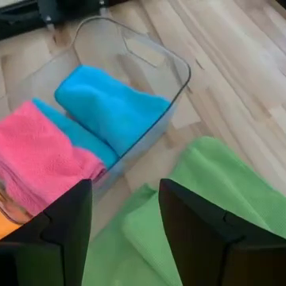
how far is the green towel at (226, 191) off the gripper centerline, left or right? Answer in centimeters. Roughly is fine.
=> Something like 14 cm to the right.
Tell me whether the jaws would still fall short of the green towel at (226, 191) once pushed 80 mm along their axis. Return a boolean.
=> true
